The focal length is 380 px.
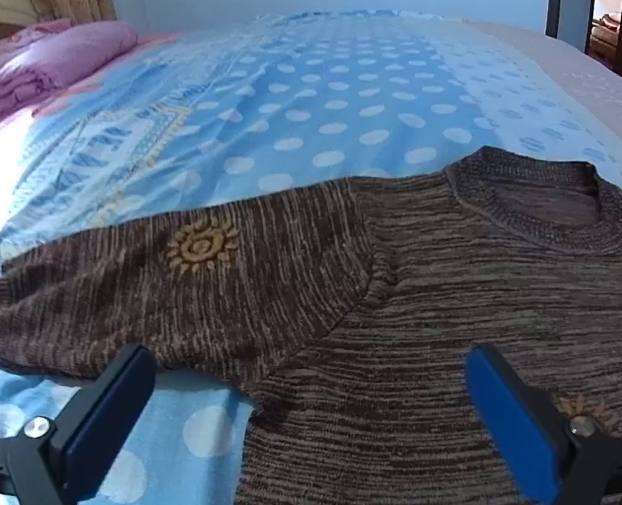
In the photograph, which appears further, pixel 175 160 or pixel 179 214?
pixel 175 160

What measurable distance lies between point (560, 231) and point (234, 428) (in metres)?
0.268

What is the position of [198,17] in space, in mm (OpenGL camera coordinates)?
(-679, 1414, -1864)

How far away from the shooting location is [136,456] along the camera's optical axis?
15.7cm

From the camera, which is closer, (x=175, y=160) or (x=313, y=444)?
(x=313, y=444)

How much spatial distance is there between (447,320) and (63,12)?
170.8 cm

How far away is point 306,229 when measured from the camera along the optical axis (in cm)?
27.4

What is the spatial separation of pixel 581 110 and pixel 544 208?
33.3cm

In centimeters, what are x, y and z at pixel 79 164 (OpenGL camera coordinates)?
(-28.5, 10.7, -38.9)

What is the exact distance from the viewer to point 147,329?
215 millimetres

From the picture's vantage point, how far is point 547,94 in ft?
1.561

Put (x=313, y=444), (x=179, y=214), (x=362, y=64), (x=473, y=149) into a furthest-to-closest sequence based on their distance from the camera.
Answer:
(x=362, y=64) > (x=473, y=149) > (x=179, y=214) > (x=313, y=444)

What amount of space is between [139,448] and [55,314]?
11.5 cm

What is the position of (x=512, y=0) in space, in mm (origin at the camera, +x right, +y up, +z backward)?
(1207, 1486, -1617)

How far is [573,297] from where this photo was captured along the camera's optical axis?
0.662ft

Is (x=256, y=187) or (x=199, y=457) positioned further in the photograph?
(x=256, y=187)

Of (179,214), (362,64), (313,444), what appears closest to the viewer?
(313,444)

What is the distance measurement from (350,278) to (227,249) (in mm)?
94

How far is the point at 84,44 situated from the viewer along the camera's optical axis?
0.830 m

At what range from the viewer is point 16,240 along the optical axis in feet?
0.947

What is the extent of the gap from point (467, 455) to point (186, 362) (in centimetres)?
15.3

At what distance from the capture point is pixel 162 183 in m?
0.341

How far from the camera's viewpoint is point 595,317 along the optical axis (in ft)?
0.615
